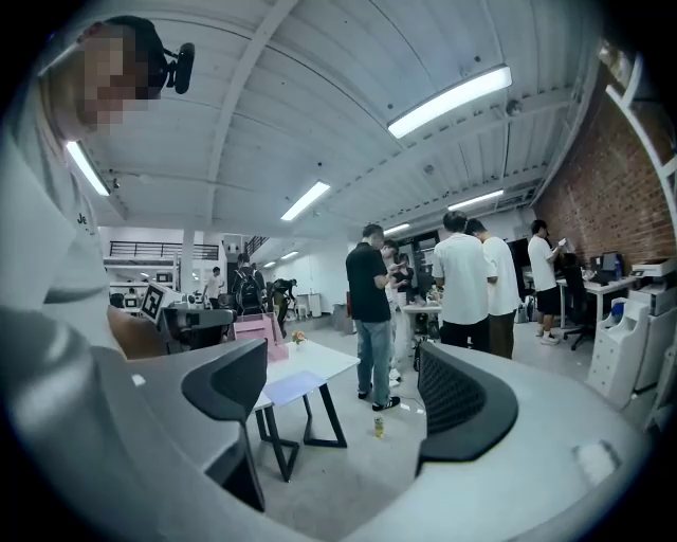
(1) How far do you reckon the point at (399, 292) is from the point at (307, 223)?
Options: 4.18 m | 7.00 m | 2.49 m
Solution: 2.49 m
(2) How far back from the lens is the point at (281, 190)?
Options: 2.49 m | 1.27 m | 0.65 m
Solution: 2.49 m
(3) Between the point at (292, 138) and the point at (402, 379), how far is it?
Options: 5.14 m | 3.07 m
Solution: 3.07 m
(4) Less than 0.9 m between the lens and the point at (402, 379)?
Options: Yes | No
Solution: No
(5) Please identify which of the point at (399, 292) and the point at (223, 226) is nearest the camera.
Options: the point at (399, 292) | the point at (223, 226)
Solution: the point at (399, 292)
